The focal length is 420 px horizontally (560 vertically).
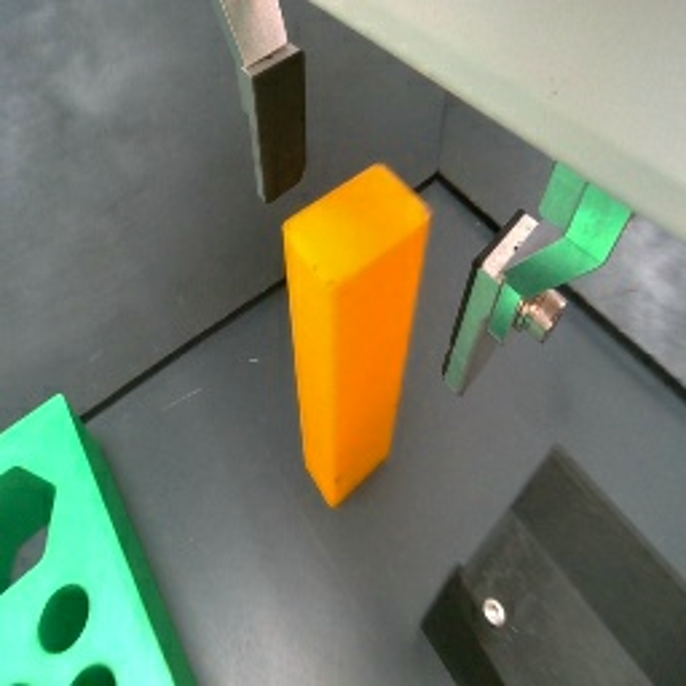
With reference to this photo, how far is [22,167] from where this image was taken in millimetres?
259

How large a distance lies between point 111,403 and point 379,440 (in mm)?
190

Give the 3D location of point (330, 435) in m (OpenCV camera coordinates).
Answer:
(-0.002, 0.033, 0.206)

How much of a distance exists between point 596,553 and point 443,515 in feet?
0.270

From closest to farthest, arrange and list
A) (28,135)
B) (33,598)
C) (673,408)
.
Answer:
1. (33,598)
2. (28,135)
3. (673,408)

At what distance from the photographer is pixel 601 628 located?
0.223 m

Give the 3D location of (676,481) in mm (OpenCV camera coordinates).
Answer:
(221, 66, 269)

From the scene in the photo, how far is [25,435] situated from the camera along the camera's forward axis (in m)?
0.229

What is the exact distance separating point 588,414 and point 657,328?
73 millimetres

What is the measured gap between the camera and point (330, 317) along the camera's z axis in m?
0.151

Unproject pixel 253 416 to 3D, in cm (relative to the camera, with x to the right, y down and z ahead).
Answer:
(-5.7, 3.7, 29.2)

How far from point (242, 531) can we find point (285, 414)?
0.217ft

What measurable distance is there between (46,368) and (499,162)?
14.80 inches

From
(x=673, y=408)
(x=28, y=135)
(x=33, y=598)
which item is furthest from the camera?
(x=673, y=408)

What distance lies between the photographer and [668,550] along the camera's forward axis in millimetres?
249

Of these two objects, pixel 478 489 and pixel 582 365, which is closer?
pixel 478 489

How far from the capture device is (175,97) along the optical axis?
29.6 centimetres

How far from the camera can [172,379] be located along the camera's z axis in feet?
1.004

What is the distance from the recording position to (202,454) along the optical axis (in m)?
0.279

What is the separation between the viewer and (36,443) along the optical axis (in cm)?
22.6

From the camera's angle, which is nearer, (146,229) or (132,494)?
(132,494)

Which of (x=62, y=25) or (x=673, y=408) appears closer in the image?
(x=62, y=25)

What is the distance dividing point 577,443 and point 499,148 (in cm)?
20.5
